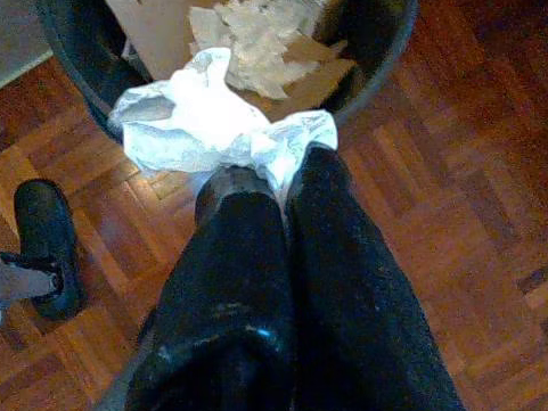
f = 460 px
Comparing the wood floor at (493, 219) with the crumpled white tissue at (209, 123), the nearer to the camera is the crumpled white tissue.
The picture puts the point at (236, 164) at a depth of 8.6 centimeters.
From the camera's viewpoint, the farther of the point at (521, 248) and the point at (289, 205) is the point at (521, 248).
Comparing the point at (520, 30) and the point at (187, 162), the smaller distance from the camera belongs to the point at (187, 162).
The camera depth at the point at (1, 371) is 63.9 centimeters.
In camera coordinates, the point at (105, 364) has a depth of 64.4 centimeters.
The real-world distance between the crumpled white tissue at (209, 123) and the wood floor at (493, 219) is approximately 66.6 centimeters.
